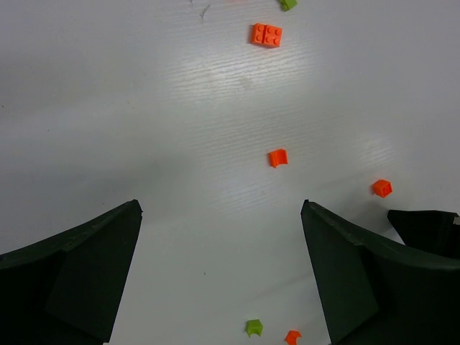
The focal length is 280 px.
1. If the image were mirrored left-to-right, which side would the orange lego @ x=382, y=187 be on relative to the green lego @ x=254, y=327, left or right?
left
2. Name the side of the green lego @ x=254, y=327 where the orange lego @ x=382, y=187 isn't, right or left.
left
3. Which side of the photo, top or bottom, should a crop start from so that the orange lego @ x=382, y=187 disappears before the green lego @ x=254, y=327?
top
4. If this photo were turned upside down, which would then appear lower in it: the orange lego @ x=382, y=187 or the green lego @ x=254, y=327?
the orange lego
